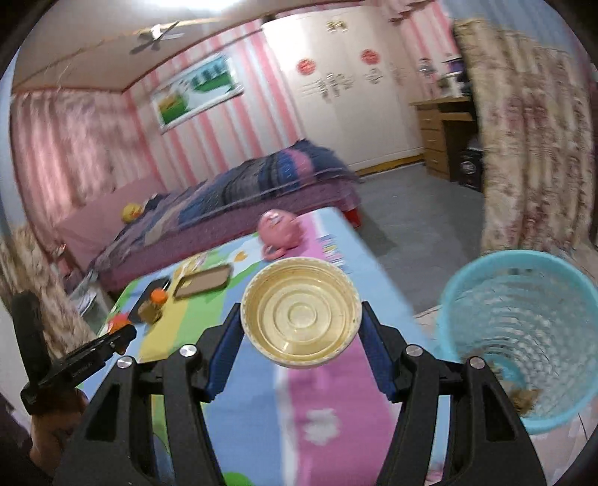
What is the true 3D distance from the spot at pixel 363,164 to the round plastic lid at 301,312? ~2.61 m
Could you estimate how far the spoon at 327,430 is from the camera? not in frame
